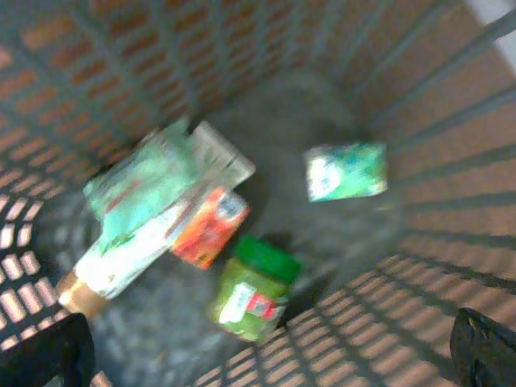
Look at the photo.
Please work out how wide the pale green packet seen at column 344, row 167 is. Looks like 5.2 cm.
Estimate depth: the pale green packet seen at column 344, row 167. Somewhere near 37.0 cm.
I'd like the real length of the pale green packet seen at column 344, row 167, please. About 8.3 cm, I think.
